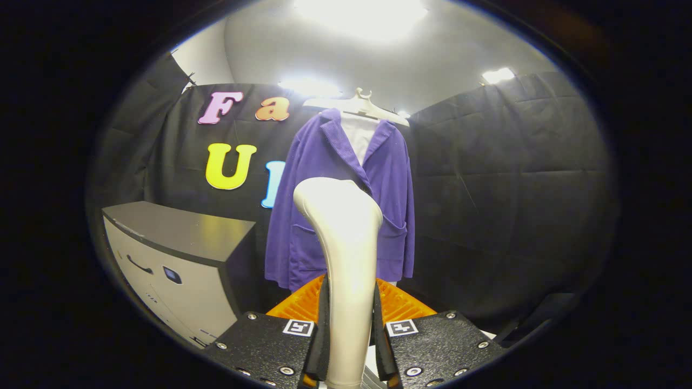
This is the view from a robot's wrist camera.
> Between the spot at pixel <311, 289> and the purple corduroy jacket at <395, 189>, which is at greater depth?
the purple corduroy jacket at <395, 189>
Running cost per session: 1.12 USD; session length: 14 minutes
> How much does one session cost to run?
One session costs 1.12 USD to run.
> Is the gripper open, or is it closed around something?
Closed around a pale object
> How far from the camera would you say the spot at pixel <305, 178> is?
446 millimetres
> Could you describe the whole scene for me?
A gripper holds a cream-white object with a rounded head in front of a purple jacket on a hanger. Black fabric covers the walls behind, with colourful letters on the left side. A low cabinet stands to the left, and bright lights shine from the ceiling.
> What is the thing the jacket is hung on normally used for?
Hanging up clothes
